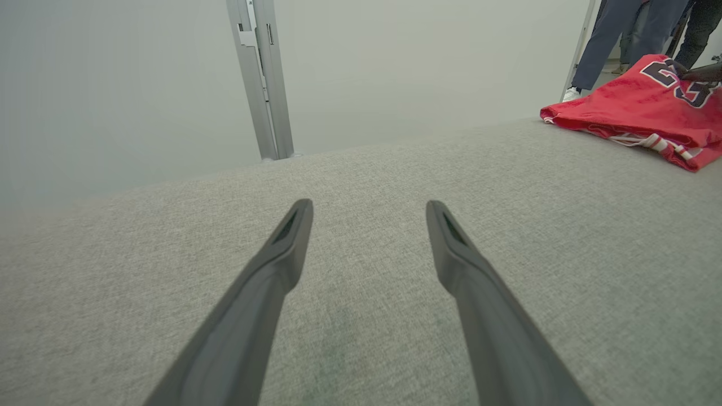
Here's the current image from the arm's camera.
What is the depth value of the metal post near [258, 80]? 0.544 meters or so.
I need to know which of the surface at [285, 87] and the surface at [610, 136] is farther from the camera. The surface at [285, 87] is farther.
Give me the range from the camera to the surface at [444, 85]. Somewhere near 0.731 meters.
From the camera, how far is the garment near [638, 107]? 0.331 meters, roughly.
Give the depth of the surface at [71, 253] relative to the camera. It's about 0.174 meters away.
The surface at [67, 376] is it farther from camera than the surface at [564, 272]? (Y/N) N.
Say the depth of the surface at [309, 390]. 0.106 meters, roughly.
